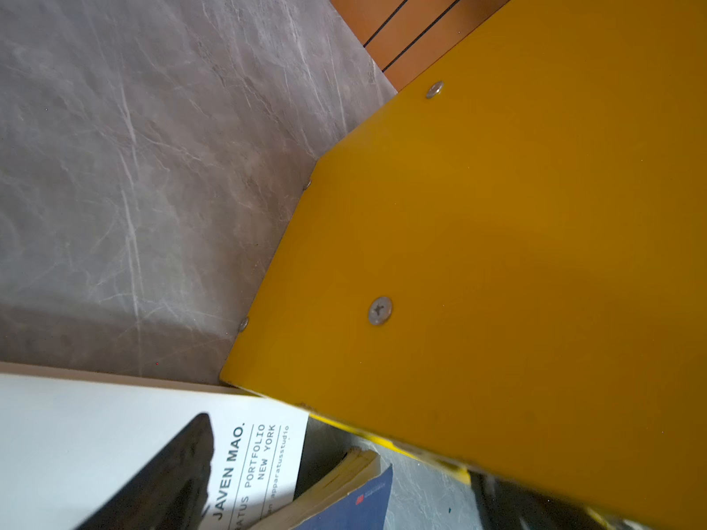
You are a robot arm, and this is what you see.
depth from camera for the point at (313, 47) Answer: 30.9 centimetres
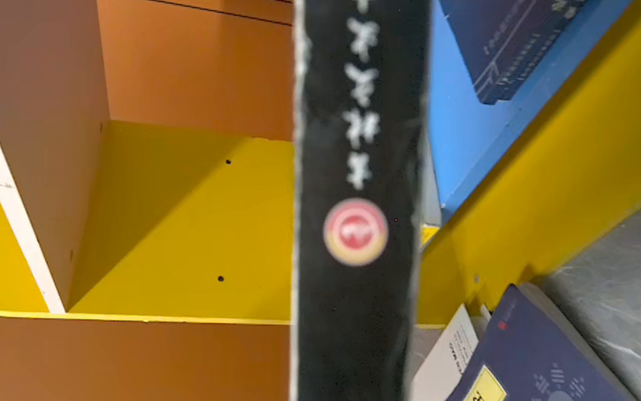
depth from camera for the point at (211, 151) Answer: 56.2 centimetres
